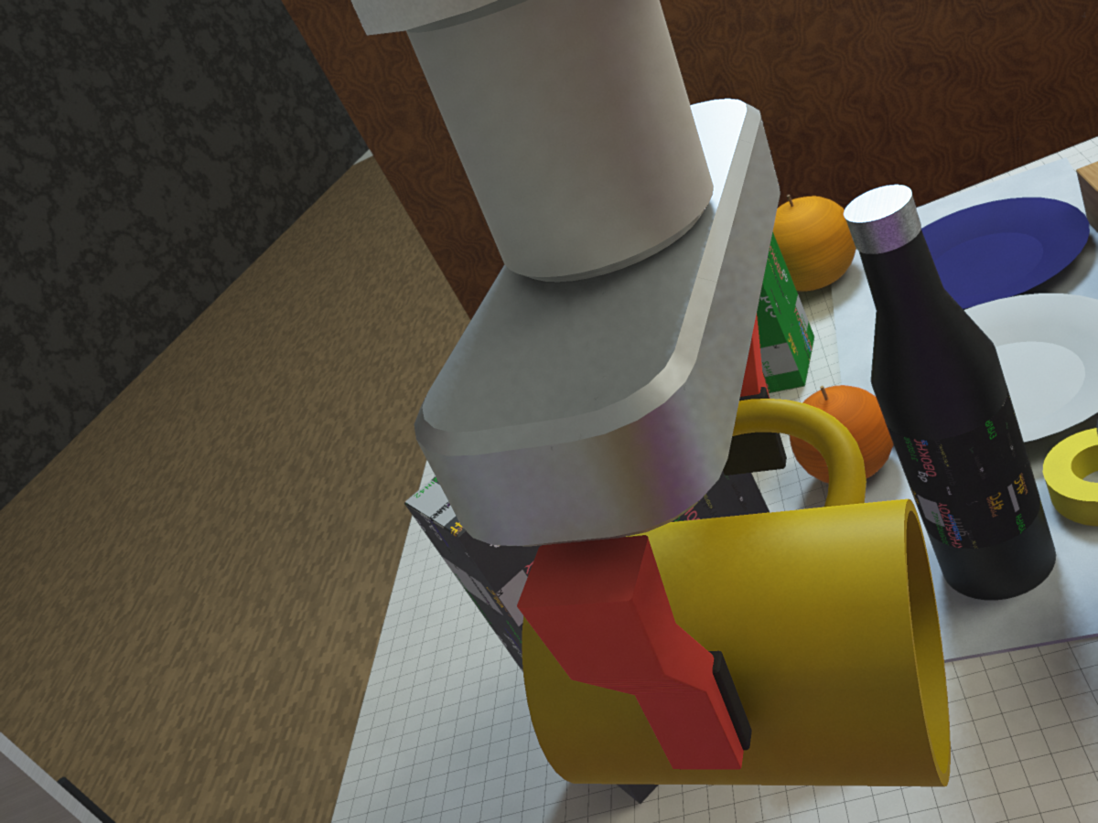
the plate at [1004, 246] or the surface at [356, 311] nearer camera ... The plate at [1004, 246]
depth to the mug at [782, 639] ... 10in
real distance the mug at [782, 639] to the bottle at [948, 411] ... 11in
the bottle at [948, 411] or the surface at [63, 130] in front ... The bottle at [948, 411]
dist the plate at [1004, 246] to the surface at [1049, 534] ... 13in
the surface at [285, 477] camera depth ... 108in
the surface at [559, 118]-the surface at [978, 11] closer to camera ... The surface at [559, 118]
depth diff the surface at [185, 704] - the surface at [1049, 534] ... 61in
